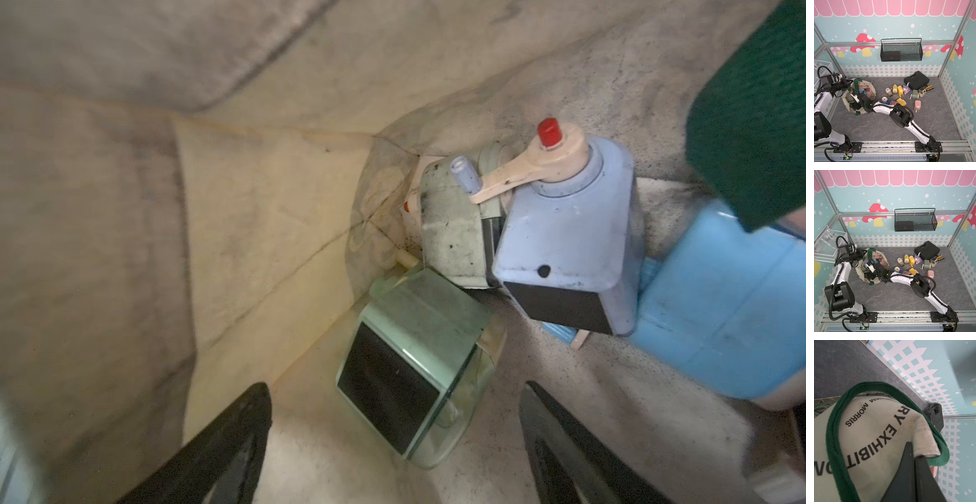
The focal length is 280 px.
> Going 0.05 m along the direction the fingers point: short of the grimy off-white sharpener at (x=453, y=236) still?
Yes
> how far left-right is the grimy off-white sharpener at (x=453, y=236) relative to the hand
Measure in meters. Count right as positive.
0.036
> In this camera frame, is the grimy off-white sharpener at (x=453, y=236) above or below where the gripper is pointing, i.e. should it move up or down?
up
